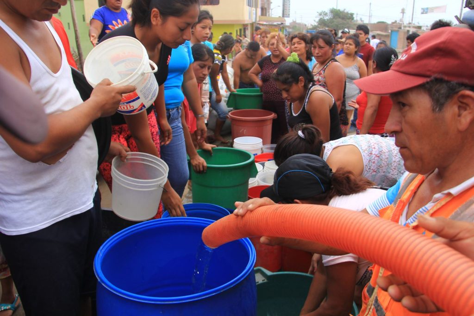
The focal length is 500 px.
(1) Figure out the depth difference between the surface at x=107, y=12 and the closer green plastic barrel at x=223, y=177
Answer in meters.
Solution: 1.66 metres behind.
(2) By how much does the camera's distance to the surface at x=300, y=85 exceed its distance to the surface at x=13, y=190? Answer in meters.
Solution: Approximately 2.31 metres.
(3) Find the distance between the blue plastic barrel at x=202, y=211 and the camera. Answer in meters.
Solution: Somewhere near 3.57 metres.
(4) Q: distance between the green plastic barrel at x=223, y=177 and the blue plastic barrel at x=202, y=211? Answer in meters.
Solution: Around 0.43 metres.
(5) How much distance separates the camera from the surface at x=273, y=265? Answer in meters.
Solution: The camera is 3.80 metres from the surface at x=273, y=265.
